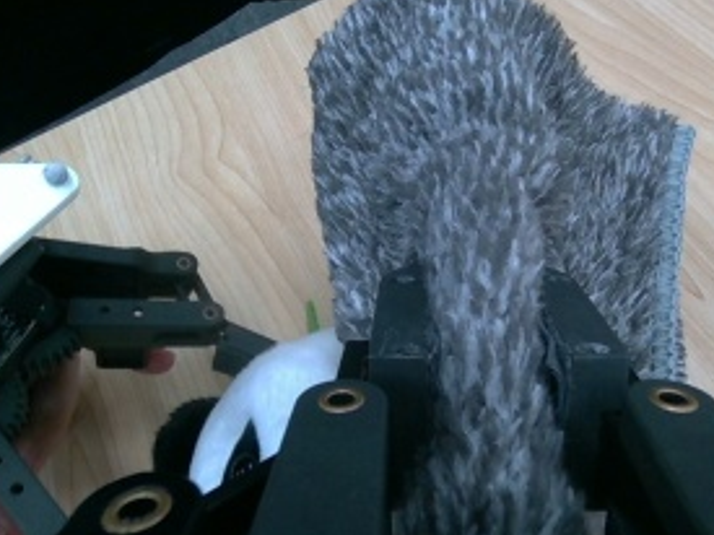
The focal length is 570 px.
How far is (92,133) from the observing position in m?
0.379

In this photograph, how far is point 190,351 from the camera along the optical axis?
0.937ft

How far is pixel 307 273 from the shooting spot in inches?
11.43

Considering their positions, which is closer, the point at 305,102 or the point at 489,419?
the point at 489,419

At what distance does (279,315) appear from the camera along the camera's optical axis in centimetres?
28.3

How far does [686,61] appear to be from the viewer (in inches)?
11.65

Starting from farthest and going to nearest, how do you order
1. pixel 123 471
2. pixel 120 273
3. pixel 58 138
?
pixel 58 138 > pixel 123 471 > pixel 120 273

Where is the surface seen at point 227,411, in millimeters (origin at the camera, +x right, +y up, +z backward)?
(-36, -41, -164)

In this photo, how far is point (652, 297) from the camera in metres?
0.150

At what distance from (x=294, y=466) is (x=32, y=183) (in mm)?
122

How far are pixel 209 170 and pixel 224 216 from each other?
0.121ft

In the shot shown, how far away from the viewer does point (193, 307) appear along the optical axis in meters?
0.206

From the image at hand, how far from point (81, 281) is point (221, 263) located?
0.111 metres

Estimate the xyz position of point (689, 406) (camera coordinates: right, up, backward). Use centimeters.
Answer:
(4.1, -1.7, -6.4)

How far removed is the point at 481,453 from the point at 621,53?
313 mm

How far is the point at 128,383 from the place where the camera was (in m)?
0.286

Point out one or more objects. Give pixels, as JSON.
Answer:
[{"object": "cloth", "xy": [489, 133]}]

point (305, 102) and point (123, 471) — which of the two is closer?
point (123, 471)
